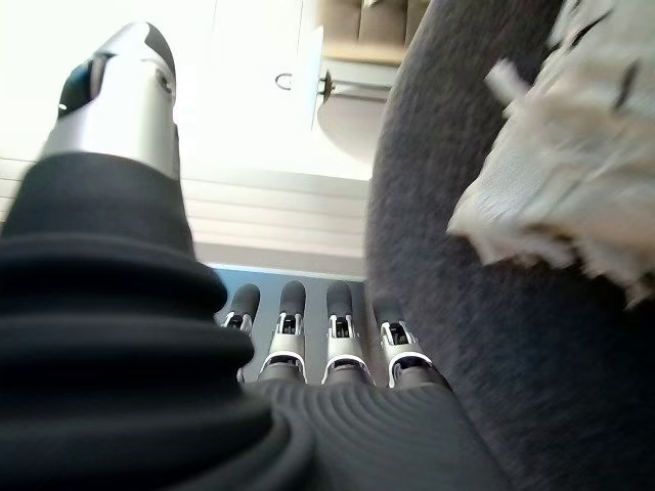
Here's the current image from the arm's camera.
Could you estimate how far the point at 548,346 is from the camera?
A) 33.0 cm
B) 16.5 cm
A

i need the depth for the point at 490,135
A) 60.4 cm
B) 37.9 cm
B

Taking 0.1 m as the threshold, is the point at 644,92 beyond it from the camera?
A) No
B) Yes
B

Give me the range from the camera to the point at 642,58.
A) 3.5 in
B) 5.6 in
B

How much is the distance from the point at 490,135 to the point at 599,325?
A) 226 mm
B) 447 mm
A

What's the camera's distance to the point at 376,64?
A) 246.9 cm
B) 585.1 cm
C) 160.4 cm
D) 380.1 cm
C

